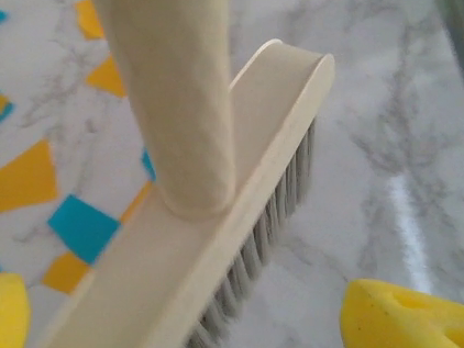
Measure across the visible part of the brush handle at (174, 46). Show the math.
Actual span: about 2.0 cm
Endpoints: (118, 67), (226, 28)
Span in the image = sqrt((226 - 118)^2 + (67 - 28)^2) = 115 px
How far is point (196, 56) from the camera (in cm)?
7.0
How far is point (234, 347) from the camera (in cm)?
28.6
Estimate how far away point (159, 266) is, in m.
0.106
